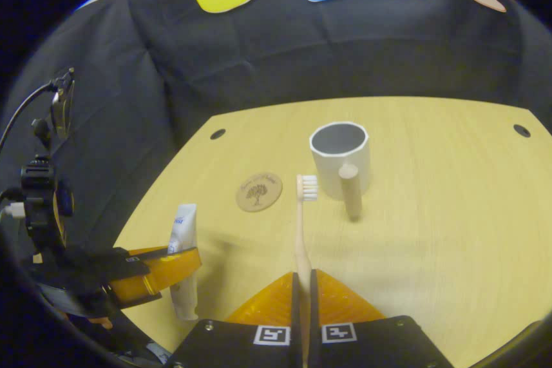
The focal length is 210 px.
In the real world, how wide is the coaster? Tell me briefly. Looks like 8.8 centimeters.
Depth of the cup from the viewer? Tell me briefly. About 23.8 centimeters from the camera.
